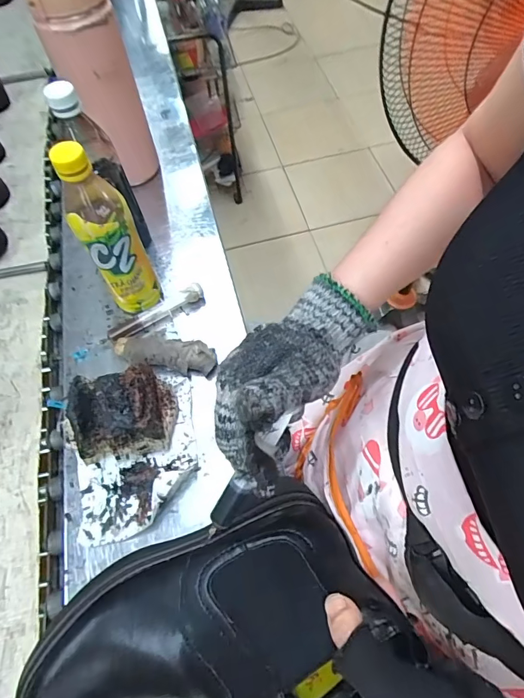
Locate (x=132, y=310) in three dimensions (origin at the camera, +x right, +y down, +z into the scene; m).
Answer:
(-0.166, -0.049, 0.522)

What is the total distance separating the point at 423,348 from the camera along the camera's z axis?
1.005 feet

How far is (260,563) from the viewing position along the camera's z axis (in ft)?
0.978

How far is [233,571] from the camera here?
0.297m

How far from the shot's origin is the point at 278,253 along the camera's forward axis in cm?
153.6

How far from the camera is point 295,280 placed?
1.569m

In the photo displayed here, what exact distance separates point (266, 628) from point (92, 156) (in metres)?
0.525

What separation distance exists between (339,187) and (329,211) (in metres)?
0.113

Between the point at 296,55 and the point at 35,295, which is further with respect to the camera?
the point at 296,55

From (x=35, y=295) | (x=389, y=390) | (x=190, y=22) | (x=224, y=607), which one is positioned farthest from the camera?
(x=190, y=22)

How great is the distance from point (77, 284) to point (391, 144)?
5.177 ft

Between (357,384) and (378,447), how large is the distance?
8.3 centimetres

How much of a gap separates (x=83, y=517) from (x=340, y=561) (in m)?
0.261

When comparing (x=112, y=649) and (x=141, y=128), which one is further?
(x=141, y=128)

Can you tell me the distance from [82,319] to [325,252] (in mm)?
1198

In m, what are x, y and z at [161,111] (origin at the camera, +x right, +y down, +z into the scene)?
(-0.191, -0.450, 0.769)

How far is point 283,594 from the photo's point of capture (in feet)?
0.913

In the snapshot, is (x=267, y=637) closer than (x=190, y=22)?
Yes

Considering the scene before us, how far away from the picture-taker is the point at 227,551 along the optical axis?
31.0cm

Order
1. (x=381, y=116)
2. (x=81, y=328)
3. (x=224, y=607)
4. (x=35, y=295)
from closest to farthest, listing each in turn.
(x=224, y=607) < (x=81, y=328) < (x=35, y=295) < (x=381, y=116)

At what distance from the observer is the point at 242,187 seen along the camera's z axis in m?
1.610

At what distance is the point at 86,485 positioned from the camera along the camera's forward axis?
1.394 ft

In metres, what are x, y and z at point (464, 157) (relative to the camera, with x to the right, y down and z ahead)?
(0.156, -0.147, 0.312)
